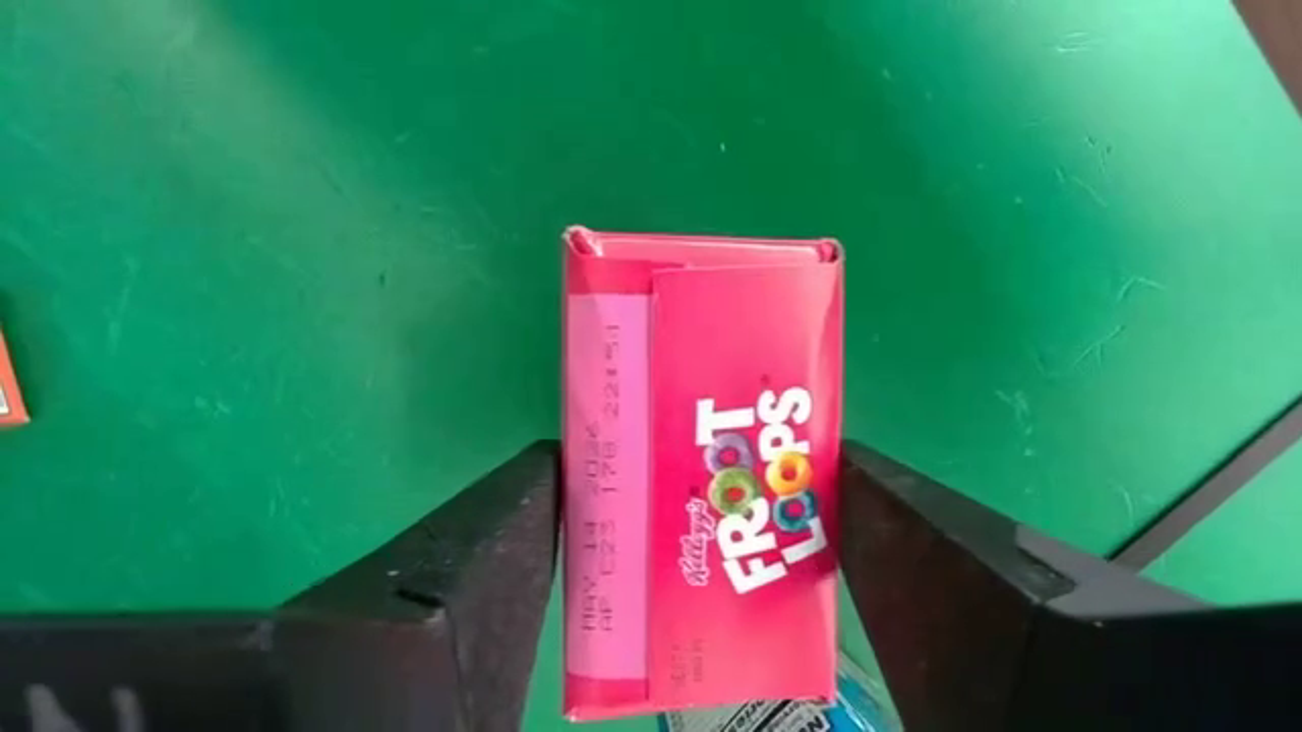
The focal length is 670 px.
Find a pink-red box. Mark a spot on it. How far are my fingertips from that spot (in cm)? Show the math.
Where the fingertips would meet: pixel (712, 477), depth ≈ 10.9 cm
Pink-red box: pixel (702, 314), depth ≈ 9.6 cm
Ahead = object depth - fingertip depth = 9.6 - 10.9 = -1.3 cm
Right of the fingertips ≈ -0.3 cm
Down from the fingertips ≈ -2.6 cm
Distance = √(ahead² + right² + down²) = √((-1.3)² + (-0.3)² + (-2.6)²) = 2.9 cm
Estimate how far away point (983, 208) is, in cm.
22.9
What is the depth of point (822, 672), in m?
0.099
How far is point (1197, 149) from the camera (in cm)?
23.6
